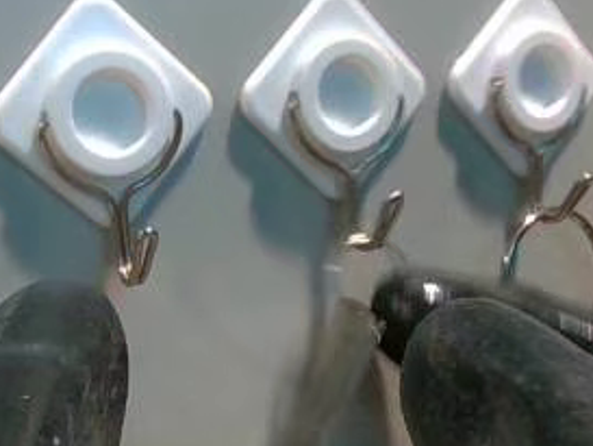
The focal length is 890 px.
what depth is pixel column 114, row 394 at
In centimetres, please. 9.4 cm
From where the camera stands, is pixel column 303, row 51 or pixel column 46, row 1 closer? Pixel column 46, row 1
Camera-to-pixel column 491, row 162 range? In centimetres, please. 24.8 cm
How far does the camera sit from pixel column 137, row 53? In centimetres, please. 19.4 cm
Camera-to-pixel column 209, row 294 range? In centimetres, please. 20.8 cm
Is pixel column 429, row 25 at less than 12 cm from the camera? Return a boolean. False
